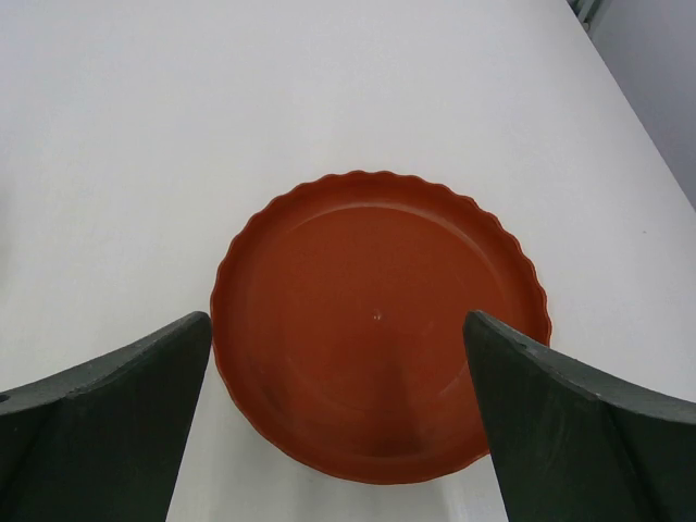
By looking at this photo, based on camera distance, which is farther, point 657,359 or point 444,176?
point 444,176

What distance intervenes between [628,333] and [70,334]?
0.310 meters

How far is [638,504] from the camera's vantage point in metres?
0.065

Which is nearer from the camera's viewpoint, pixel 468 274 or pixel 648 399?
pixel 648 399

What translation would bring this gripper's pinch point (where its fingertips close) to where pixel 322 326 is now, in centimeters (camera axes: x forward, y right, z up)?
(8.3, -1.0, -1.4)

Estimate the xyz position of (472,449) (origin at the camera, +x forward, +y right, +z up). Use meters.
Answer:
(0.192, 0.056, -0.084)

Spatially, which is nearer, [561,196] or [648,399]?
[648,399]

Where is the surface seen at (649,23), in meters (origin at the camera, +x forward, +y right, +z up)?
(0.375, 0.268, 0.214)

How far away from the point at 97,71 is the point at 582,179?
38.1 cm

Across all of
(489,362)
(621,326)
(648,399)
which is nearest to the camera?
(648,399)

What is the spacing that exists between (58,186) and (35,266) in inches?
2.39

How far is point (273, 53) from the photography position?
35.9 cm

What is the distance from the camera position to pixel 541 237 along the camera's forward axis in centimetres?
27.6

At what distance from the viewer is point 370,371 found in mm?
221

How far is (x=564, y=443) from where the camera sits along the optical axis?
0.277ft

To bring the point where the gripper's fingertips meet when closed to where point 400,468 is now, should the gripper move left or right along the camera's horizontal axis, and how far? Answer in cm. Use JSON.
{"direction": "right", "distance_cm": 2.7}

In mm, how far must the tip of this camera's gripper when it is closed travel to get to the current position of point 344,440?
81

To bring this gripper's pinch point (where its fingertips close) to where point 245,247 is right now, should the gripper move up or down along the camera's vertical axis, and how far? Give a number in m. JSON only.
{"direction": "up", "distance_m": 0.030}

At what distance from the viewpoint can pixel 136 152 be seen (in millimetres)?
291

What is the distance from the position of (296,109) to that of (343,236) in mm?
123

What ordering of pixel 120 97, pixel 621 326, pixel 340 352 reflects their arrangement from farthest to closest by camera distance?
pixel 120 97 → pixel 621 326 → pixel 340 352

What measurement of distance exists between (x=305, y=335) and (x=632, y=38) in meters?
0.412

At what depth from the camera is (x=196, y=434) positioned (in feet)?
0.661

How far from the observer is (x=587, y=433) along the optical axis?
3.01 inches

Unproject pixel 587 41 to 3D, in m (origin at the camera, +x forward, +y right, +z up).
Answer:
(0.400, 0.228, 0.212)

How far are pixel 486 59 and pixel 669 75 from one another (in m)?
0.150

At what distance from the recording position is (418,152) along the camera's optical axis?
309mm
